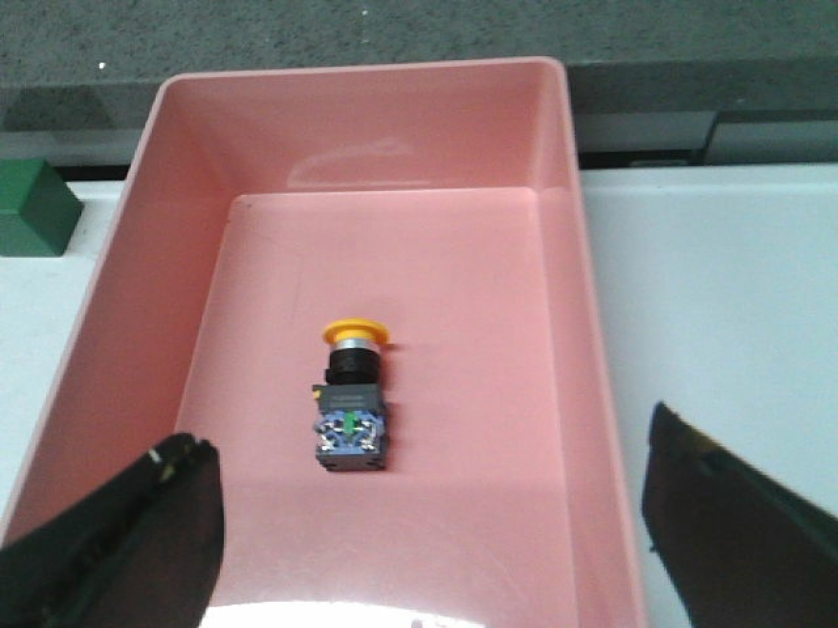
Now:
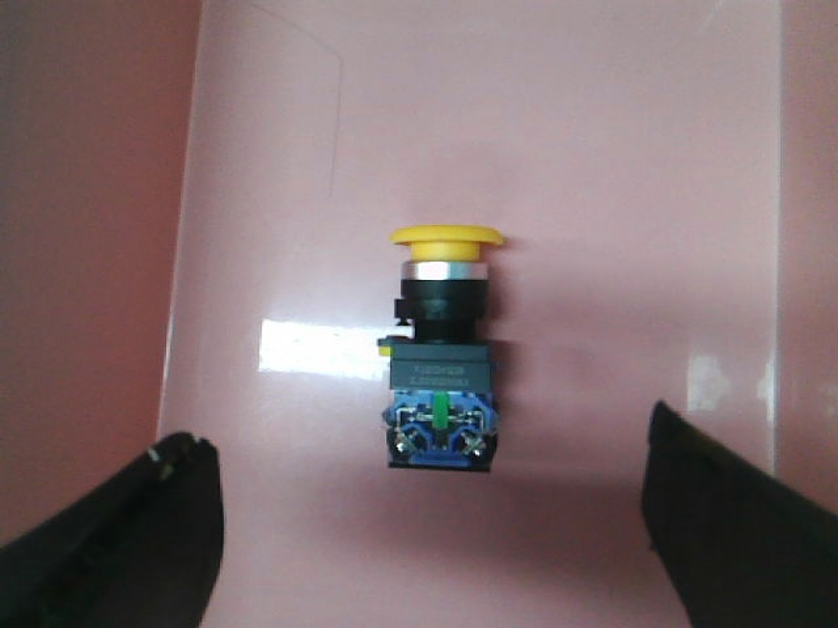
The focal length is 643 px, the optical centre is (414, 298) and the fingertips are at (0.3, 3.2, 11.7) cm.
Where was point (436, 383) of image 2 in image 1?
[346, 406]
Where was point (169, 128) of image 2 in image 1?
[199, 293]
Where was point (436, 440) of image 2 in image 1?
[345, 440]
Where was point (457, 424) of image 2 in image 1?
[358, 431]
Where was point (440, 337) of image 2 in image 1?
[350, 382]
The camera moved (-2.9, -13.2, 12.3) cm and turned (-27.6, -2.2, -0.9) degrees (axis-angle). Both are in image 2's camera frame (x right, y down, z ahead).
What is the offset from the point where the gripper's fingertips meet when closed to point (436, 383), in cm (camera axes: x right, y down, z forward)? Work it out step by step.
Same point in image 1: (346, 406)
Lens distortion: small
With the camera's turn undone = (346, 406) rotated by (27.6, 2.2, 0.9) degrees = (370, 87)
Disparity in y = 87 - 383 = -296 px
Pixels from centre = 87 - 298 = -211 px
Depth = (focal length * move down - pixels from centre * move ahead) / disparity = (643 * (-13.2) - (-211) * 12.3) / (-296) = (-8487.6 - (-2595.3)) / (-296) = -5892.3 / (-296) = 19.9 cm
Right of the camera = (x - centre x) * depth / focal length = (436 - 414) * 19.9 / 643 = 0.7 cm
Down from the camera = (y - centre y) * depth / focal length = (383 - 298) * 19.9 / 643 = 2.6 cm
Offset = (right, down, depth) - fingertips = (0.7, 2.6, 19.9) - (0.3, 3.2, 11.7) = (0.4, -0.6, 8.2) cm
Between the fingers? no
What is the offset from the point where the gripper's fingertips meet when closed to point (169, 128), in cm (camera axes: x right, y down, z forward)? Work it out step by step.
Same point in image 1: (199, 293)
Lens distortion: small
With the camera's turn undone = (199, 293) rotated by (27.6, 2.2, 0.9) degrees = (203, -46)
Disparity in y = -46 - 128 = -174 px
Pixels from centre = -46 - 298 = -344 px
Depth = (focal length * move down - pixels from centre * move ahead) / disparity = (643 * (-13.2) - (-344) * 12.3) / (-174) = (-8487.6 - (-4231.2)) / (-174) = -4256.4 / (-174) = 24.5 cm
Right of the camera = (x - centre x) * depth / focal length = (169 - 414) * 24.5 / 643 = -9.3 cm
Down from the camera = (y - centre y) * depth / focal length = (128 - 298) * 24.5 / 643 = -6.5 cm
Offset = (right, down, depth) - fingertips = (-9.3, -6.5, 24.5) - (0.3, 3.2, 11.7) = (-9.6, -9.7, 12.8) cm
Between the fingers? no
